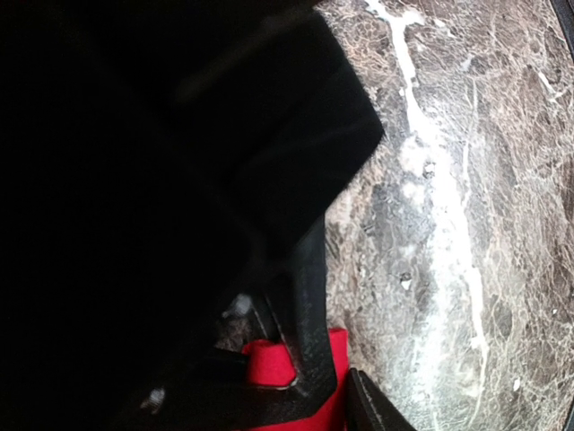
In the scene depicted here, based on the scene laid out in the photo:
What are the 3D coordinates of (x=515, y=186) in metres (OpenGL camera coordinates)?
(0.091, 0.012, -0.095)

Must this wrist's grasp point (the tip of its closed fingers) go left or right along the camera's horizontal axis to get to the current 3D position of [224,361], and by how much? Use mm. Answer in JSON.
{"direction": "left", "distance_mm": 19}

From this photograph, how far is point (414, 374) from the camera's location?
0.10 metres

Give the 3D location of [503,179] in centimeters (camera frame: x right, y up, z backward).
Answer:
(8.5, 1.4, -9.6)

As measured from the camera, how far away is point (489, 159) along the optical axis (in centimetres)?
9.7

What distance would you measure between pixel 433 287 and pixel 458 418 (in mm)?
59

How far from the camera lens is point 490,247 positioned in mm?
95

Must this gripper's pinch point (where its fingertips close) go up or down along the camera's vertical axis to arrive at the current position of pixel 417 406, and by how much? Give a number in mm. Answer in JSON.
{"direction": "down", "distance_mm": 20}

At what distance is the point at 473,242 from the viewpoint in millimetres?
96

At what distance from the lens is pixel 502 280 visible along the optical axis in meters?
0.09

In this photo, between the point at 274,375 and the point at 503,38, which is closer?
the point at 274,375

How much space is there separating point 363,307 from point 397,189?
0.04 metres

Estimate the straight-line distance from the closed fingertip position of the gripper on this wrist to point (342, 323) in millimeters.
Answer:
27

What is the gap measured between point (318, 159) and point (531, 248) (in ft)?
0.38

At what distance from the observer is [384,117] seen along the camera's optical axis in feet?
0.34

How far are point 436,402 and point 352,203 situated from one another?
0.277 ft

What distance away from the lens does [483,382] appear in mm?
90

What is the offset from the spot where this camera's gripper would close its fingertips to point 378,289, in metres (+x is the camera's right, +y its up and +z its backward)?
(0.032, 0.027, -0.011)

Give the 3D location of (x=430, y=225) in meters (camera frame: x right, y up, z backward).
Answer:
(0.053, -0.003, -0.100)

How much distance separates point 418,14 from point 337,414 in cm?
15.8

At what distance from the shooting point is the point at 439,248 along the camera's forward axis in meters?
0.10

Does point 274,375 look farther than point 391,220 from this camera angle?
No

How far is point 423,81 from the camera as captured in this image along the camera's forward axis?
0.10 meters

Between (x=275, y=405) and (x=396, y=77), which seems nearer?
(x=275, y=405)

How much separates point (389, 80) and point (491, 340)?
0.353 ft
